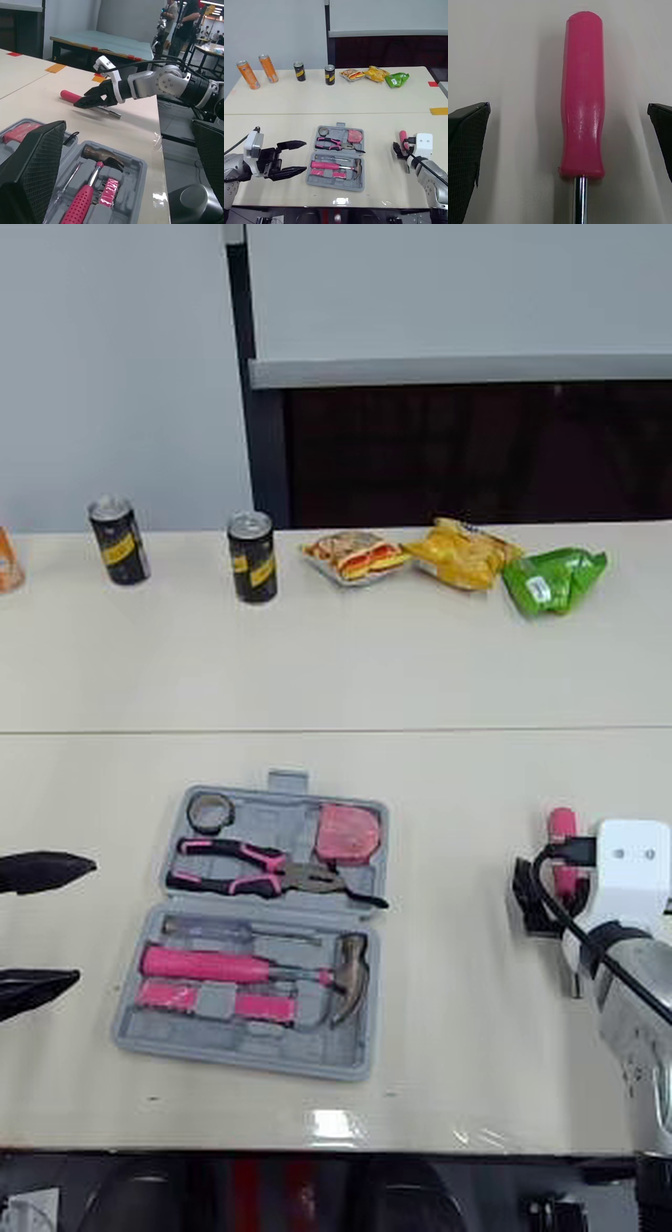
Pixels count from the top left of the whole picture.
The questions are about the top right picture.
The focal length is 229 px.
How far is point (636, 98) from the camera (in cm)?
11.2
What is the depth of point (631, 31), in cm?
13.3
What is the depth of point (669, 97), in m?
0.11
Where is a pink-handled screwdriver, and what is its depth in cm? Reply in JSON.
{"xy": [583, 98], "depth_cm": 9.7}
